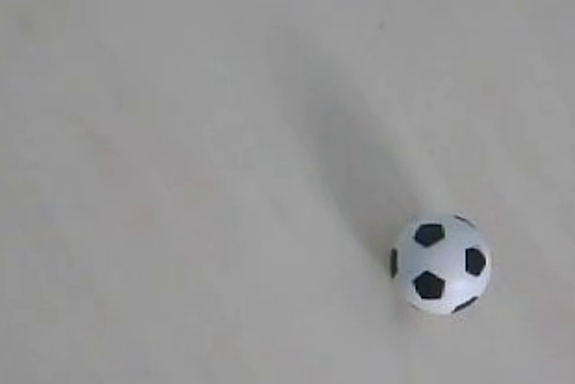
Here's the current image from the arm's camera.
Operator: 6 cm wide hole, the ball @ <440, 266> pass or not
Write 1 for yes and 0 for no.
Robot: 1
